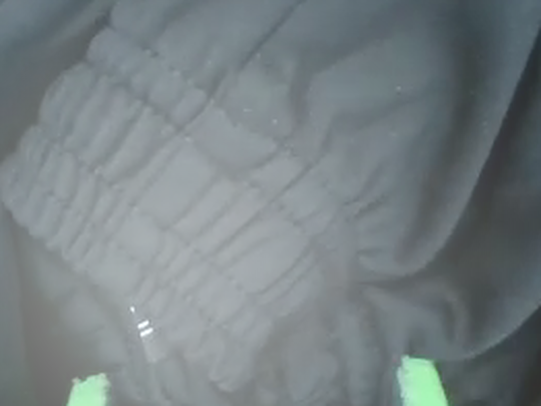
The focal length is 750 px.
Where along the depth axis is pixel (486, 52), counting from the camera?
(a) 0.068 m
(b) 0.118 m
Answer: b
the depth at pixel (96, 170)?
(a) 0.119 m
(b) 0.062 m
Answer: a
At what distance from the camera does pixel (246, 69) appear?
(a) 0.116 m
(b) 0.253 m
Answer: a
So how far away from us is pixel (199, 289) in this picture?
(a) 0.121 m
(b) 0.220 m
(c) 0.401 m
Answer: a
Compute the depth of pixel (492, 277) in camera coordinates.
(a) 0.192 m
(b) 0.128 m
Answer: b
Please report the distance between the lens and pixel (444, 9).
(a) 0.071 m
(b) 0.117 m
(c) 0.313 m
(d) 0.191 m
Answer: b
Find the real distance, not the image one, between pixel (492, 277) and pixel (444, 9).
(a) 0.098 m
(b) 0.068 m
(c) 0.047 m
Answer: c
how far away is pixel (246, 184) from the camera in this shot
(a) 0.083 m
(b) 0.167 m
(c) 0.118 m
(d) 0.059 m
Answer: c
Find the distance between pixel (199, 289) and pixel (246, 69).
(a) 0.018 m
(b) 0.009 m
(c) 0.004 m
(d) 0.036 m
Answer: d
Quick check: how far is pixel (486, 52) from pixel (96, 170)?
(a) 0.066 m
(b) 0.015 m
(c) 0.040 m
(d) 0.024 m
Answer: a
